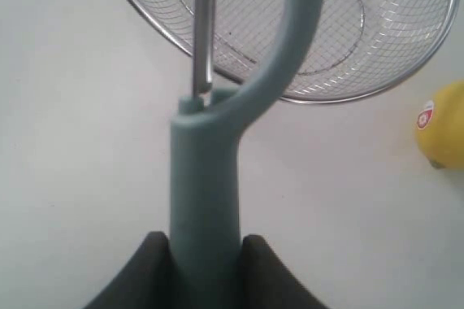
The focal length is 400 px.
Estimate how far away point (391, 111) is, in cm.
32.8
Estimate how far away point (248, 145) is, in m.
0.33
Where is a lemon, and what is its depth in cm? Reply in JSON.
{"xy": [440, 126], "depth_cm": 27.5}
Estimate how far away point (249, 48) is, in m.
0.35
